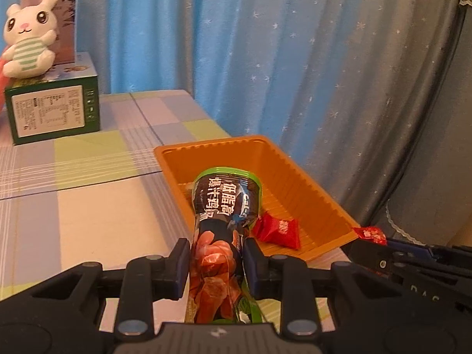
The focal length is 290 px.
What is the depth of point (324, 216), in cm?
39.8
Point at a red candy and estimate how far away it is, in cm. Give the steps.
Location: (274, 230)
Edge pixels: (275, 243), (281, 219)
Span in the image = √((281 - 275)² + (243 - 219)²) = 25 px
Real span ≈ 3.5 cm
Depth = focal length × real span / span in the image = 290 × 3.5 / 25 = 40.6 cm
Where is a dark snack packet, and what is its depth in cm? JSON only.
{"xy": [226, 195], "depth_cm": 17.0}
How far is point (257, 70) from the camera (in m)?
0.88
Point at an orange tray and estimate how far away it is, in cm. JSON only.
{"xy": [291, 193], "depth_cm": 45.7}
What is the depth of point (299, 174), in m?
0.45
